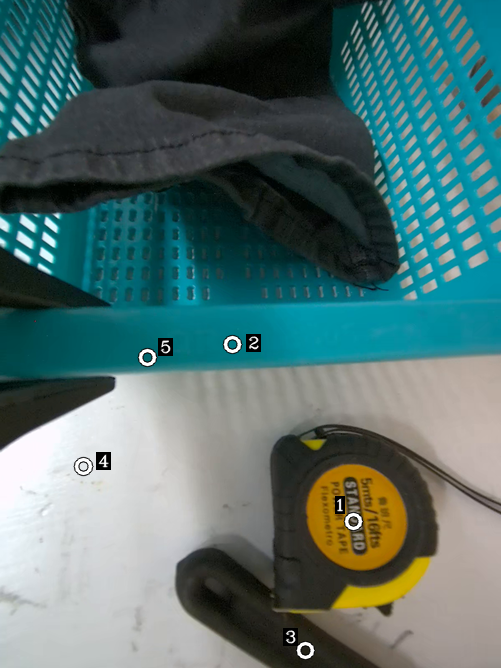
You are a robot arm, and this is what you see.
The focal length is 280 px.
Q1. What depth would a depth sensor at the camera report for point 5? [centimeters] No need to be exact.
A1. 7

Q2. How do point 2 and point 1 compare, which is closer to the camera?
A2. point 2

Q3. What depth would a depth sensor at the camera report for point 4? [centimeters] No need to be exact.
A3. 15

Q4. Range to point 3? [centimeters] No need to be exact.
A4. 12

